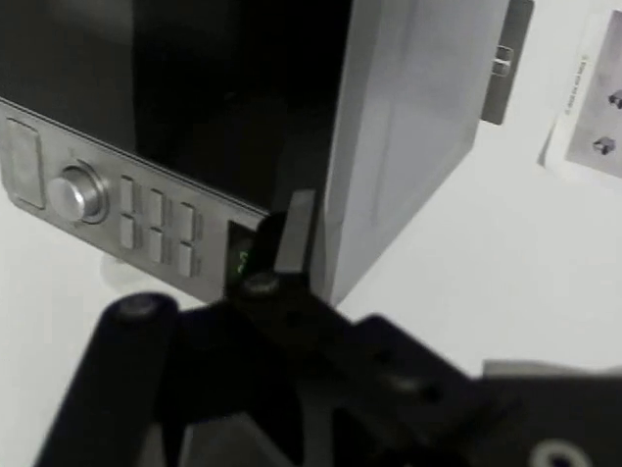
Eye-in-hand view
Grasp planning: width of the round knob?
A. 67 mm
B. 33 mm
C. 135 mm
B

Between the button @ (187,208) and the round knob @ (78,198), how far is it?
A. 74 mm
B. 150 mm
A

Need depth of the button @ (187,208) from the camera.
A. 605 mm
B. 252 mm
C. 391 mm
C

